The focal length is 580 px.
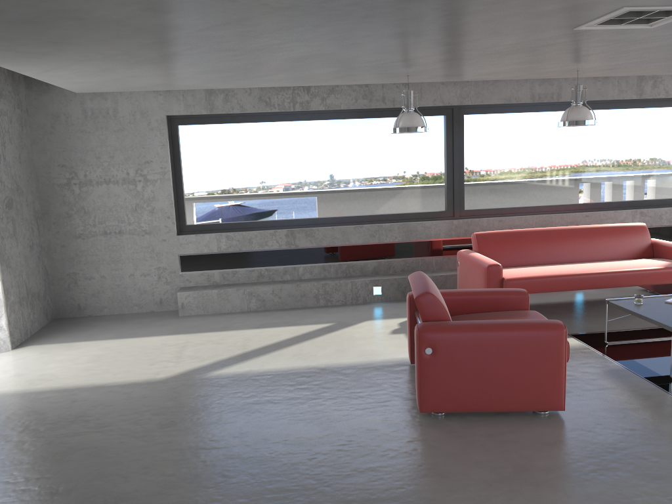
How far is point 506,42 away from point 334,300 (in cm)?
404

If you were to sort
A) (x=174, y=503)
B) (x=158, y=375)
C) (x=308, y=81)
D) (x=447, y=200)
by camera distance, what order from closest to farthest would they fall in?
(x=174, y=503) < (x=158, y=375) < (x=308, y=81) < (x=447, y=200)

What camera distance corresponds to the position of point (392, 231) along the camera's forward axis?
769 cm

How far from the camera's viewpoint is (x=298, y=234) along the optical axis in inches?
298

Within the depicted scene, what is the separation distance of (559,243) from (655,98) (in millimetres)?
2676

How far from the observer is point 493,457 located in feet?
11.8

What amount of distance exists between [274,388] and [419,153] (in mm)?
4119

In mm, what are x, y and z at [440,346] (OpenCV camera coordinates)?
(728, 659, 4047)

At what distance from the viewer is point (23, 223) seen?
21.8ft

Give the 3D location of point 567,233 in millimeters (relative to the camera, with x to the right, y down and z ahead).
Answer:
(2836, -229, 7134)

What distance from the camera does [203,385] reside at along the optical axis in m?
4.95

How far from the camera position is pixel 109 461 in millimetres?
3741

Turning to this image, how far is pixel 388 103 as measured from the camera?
24.4 feet

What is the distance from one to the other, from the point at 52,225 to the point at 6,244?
1.03 m

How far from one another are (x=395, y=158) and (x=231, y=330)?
3.11 meters

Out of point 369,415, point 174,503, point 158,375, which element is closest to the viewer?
point 174,503

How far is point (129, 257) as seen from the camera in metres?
7.36

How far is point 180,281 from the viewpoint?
7.48 metres

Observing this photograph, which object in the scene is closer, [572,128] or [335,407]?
[335,407]

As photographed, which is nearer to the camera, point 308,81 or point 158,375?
point 158,375

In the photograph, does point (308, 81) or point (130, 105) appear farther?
point (130, 105)

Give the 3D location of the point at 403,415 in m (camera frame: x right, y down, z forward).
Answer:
(0.49, 1.18, 4.22)

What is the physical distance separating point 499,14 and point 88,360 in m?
4.78
